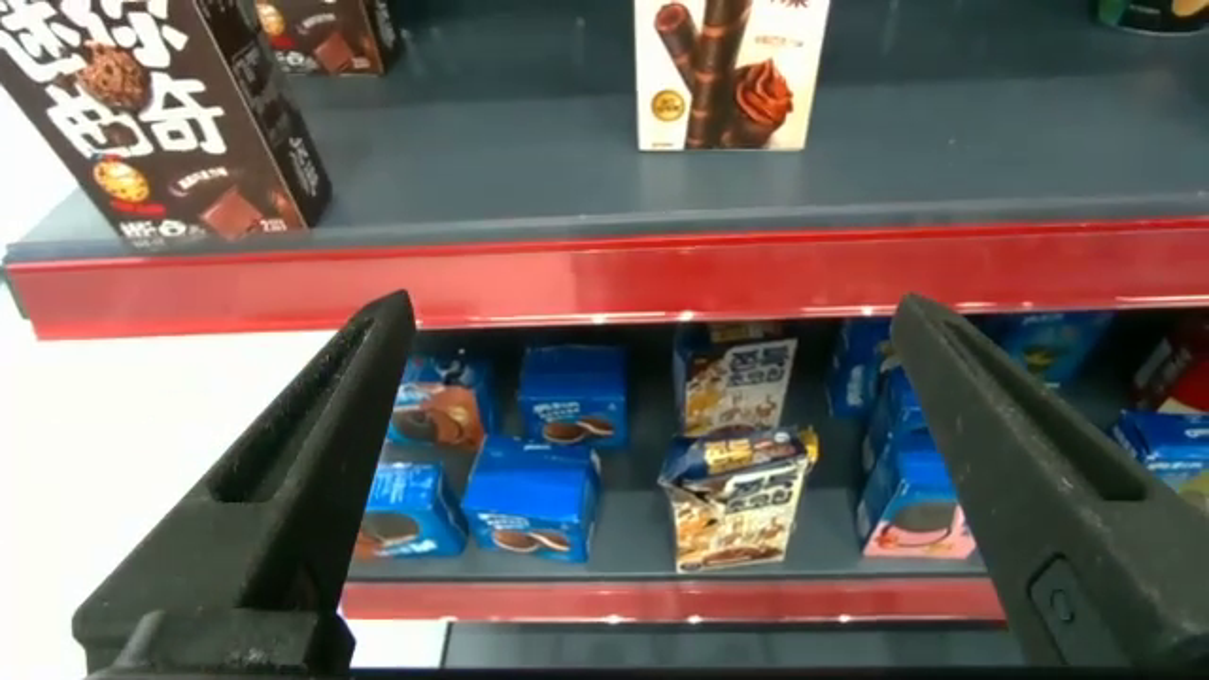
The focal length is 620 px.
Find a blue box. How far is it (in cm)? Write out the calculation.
Position in the image: (535, 480)
Edge pixels: (522, 553), (538, 444)
Size in pixels = sqrt((538 - 522)**2 + (553 - 444)**2) = 110 px
True size ~ 10.6 cm
Distance from the camera = focal length * true size / size in pixels = 620 * 10.6 / 110 = 59.7 cm
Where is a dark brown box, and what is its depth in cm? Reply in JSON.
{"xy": [333, 36], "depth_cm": 39.9}
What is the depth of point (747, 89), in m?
0.293
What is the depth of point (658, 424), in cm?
68.7
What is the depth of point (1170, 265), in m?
0.271
